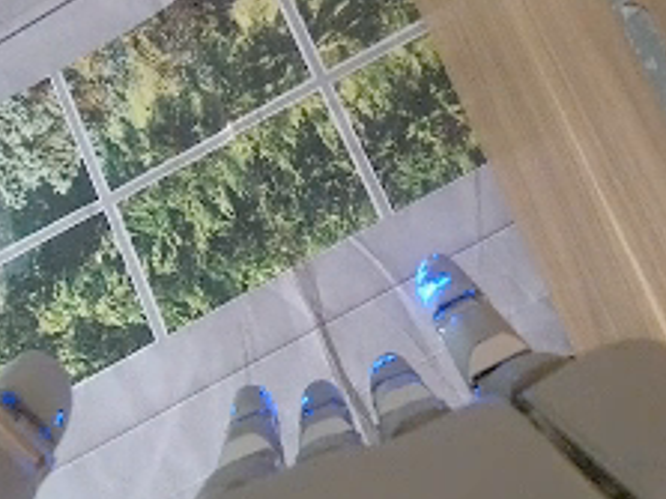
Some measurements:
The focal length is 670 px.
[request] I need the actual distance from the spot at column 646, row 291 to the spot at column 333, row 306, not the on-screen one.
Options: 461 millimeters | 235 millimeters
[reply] 235 millimeters
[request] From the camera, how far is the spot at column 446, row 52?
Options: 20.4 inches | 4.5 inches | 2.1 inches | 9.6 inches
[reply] 20.4 inches
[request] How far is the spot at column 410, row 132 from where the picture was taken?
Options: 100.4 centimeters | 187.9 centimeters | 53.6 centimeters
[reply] 53.6 centimeters
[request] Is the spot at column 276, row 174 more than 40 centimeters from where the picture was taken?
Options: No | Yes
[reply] Yes
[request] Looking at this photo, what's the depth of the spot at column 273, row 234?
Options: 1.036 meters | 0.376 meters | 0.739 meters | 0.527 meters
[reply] 0.527 meters
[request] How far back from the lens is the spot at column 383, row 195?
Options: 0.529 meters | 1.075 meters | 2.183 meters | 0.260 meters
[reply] 0.529 meters
